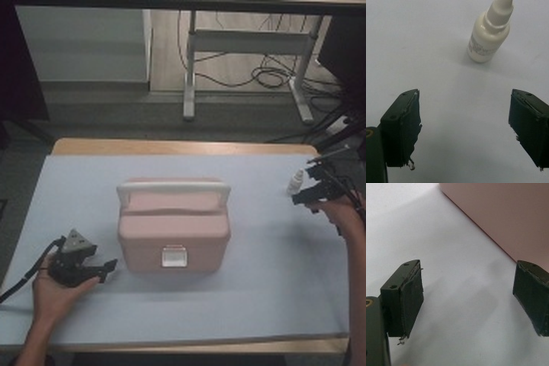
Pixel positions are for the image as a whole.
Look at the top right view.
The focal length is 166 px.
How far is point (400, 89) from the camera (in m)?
0.177
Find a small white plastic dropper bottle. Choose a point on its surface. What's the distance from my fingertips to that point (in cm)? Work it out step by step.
Where the fingertips would meet: pixel (463, 101), depth: about 11.2 cm
Small white plastic dropper bottle: pixel (489, 36), depth: about 13.7 cm
Ahead = object depth - fingertip depth = 13.7 - 11.2 = 2.5 cm
Right of the fingertips: about 2.3 cm
Down from the fingertips: about -5.2 cm
Straight-line distance = sqrt(ahead^2 + right^2 + down^2) = sqrt(2.5^2 + 2.3^2 + (-5.2)^2) = 6.2 cm
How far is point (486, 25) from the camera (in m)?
0.130
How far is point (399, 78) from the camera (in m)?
0.179
